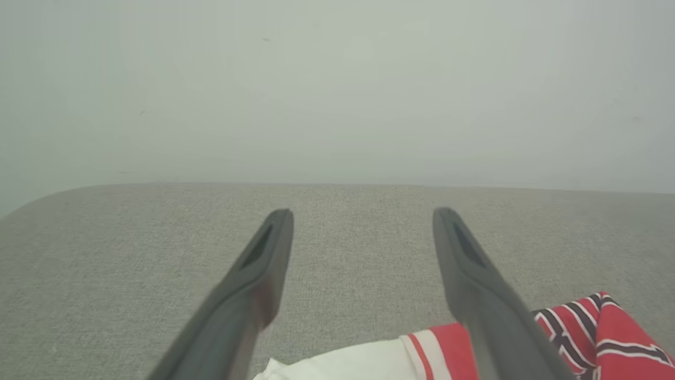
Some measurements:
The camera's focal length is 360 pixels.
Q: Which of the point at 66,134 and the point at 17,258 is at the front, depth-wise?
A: For the point at 66,134 versus the point at 17,258, closer to the camera is the point at 17,258.
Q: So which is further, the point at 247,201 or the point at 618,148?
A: Comparing the point at 618,148 and the point at 247,201, the more distant object is the point at 618,148.
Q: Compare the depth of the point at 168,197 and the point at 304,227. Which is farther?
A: Measured from the camera, the farther of the point at 168,197 and the point at 304,227 is the point at 168,197.
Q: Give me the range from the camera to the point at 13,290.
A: From the look of it, the point at 13,290 is 11.9 in from the camera.
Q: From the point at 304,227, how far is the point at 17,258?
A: The segment joining the point at 304,227 and the point at 17,258 has a length of 10.5 in.
